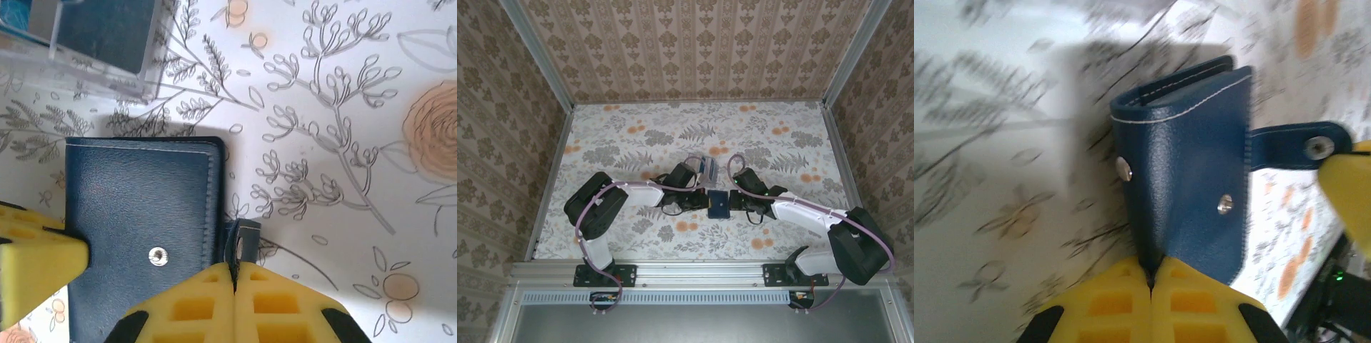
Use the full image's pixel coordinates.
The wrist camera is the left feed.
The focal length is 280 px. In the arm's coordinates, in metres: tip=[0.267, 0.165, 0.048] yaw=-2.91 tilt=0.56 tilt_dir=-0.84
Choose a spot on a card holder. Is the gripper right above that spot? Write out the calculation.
Card holder: at (143, 200)
Where the gripper would land: (251, 257)
Gap right in the image: about -0.047 m
Gap up in the image: about 0.024 m
Image right, in the arm's axes = (cos(yaw), sin(yaw)) = (cos(-2.91), sin(-2.91)) = (-0.973, -0.230)
Image up, in the arm's axes = (-sin(yaw), cos(yaw)) = (0.230, -0.973)
Move = gap right * image right + gap up * image up = -0.047 * (-0.973, -0.230) + 0.024 * (0.230, -0.973) = (0.051, -0.013) m
New position = tip + move = (0.267, 0.165) + (0.051, -0.013) = (0.318, 0.152) m
Distance to move = sqrt(0.051^2 + (-0.013)^2) = 0.053 m
Lined up (within 0.02 m)? 0.053 >= 0.02, so no
